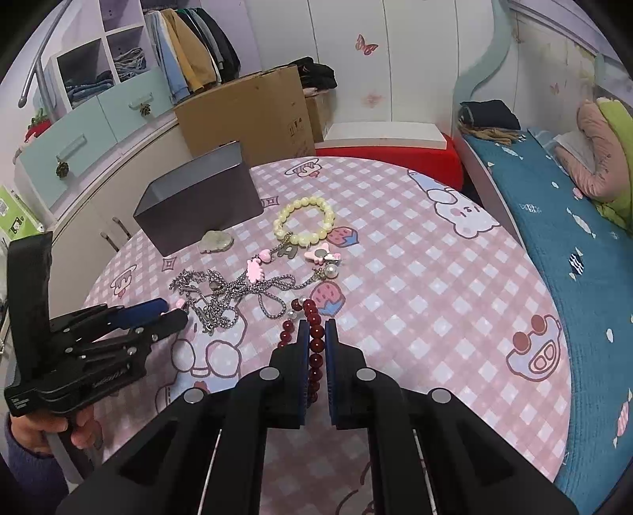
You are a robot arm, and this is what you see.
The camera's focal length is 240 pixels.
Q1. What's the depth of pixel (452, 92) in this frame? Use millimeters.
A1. 979

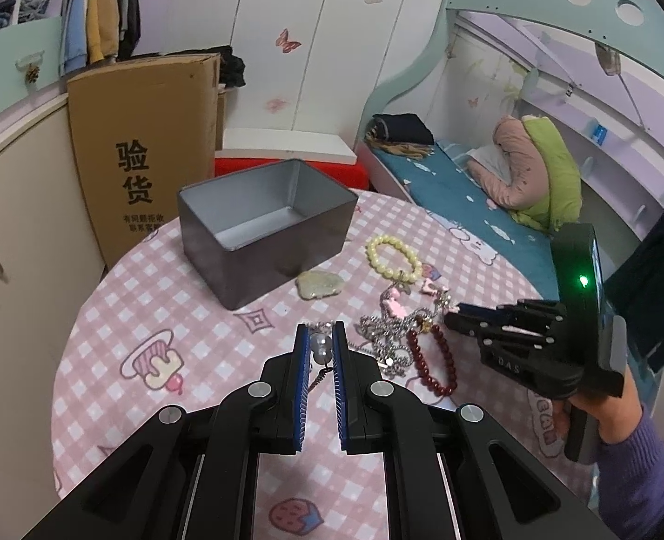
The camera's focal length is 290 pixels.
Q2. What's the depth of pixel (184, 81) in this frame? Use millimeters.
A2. 540

